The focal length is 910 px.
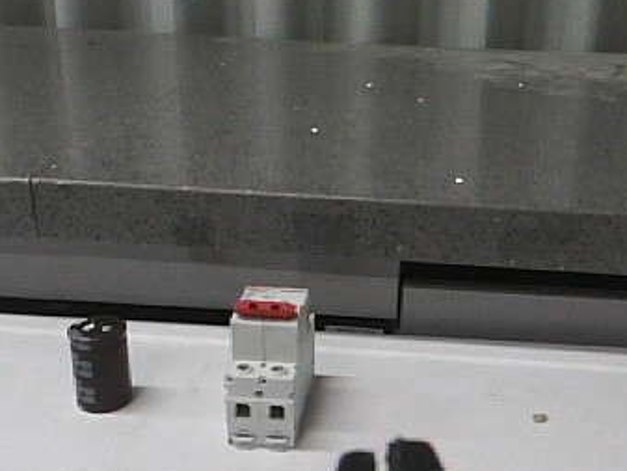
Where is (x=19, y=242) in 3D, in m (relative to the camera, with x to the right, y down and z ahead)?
(-0.188, 0.005, 0.608)

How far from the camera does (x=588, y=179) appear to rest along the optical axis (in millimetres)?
590

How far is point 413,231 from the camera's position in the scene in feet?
1.816

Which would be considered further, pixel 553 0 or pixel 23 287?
pixel 553 0

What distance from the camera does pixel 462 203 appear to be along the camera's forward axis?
54.6 cm

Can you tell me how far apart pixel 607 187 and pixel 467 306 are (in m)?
0.118

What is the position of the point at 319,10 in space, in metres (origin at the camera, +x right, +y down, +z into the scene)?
(0.007, -0.264, 1.091)

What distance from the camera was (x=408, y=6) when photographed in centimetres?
105.9

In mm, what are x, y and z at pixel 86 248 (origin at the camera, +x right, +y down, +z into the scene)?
(-146, 9, 604)

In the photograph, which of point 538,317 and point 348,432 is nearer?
point 348,432

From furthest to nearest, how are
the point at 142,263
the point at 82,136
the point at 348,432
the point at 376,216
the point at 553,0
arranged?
the point at 553,0 → the point at 82,136 → the point at 142,263 → the point at 376,216 → the point at 348,432

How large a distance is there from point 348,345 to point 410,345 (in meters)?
0.039

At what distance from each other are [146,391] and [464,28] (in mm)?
662

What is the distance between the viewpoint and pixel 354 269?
583 mm

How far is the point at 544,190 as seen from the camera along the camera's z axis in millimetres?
569

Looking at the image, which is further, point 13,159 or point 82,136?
point 82,136

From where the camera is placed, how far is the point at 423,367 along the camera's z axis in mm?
553

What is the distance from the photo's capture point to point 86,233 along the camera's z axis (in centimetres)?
58.6

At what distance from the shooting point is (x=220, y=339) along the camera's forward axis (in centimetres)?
58.9

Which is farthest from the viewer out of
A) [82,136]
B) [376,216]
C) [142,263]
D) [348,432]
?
[82,136]

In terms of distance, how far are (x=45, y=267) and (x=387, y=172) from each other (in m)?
0.233

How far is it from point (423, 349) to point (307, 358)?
0.102 metres

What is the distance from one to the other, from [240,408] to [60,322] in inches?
7.67
